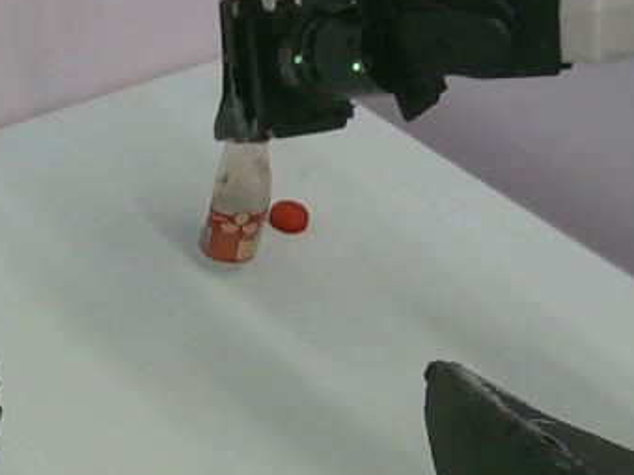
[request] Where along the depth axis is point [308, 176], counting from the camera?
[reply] about 81.3 centimetres
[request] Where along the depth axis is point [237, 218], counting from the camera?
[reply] about 61.8 centimetres
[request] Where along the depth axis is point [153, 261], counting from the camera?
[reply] about 66.0 centimetres
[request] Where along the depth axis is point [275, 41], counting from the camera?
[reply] about 50.3 centimetres
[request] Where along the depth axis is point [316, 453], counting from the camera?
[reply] about 54.7 centimetres
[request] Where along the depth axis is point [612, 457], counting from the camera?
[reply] about 9.8 centimetres
